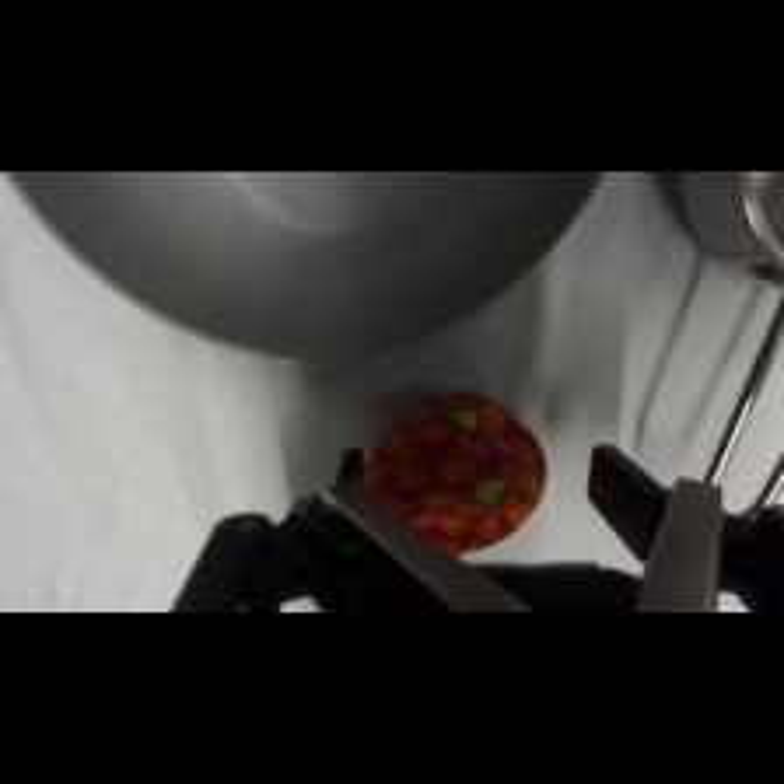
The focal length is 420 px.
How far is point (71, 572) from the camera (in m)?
0.213
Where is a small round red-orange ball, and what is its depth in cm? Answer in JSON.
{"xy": [456, 474], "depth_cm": 15.3}
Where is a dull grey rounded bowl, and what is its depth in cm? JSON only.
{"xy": [316, 253], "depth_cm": 16.5}
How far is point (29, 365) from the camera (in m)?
0.185
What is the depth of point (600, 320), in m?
0.185
